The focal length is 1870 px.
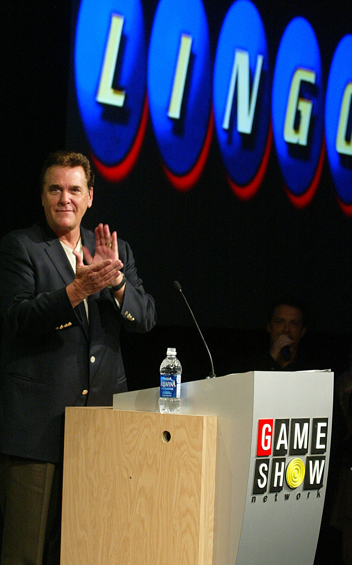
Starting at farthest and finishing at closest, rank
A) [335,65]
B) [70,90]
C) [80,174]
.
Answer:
[335,65], [70,90], [80,174]

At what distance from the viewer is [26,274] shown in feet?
20.5

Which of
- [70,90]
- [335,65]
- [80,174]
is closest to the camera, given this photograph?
[80,174]

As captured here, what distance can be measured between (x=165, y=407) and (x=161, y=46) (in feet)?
13.8

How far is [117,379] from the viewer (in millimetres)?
6491

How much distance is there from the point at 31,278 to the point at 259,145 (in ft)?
15.1

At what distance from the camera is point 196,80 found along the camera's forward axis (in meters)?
9.98

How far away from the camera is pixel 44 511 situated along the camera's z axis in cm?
617

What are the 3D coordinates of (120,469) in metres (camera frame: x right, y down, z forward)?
(-0.17, 0.58, 5.78)

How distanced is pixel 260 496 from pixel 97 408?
2.68 ft

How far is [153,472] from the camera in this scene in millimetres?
5615

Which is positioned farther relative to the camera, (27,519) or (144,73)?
(144,73)

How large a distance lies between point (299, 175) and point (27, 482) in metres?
5.28

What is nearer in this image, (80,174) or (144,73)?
(80,174)

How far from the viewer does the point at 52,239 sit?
6.48 meters

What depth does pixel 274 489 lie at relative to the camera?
5486mm

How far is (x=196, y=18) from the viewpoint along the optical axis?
9.99 m

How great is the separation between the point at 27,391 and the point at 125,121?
3.44m

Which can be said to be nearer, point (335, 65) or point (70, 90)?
point (70, 90)

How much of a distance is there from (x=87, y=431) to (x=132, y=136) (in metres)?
3.70

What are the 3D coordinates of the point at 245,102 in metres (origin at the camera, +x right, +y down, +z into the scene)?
(0.39, -1.01, 10.52)

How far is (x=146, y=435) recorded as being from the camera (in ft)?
18.6

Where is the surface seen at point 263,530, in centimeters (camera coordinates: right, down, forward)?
(26, 73, 549)
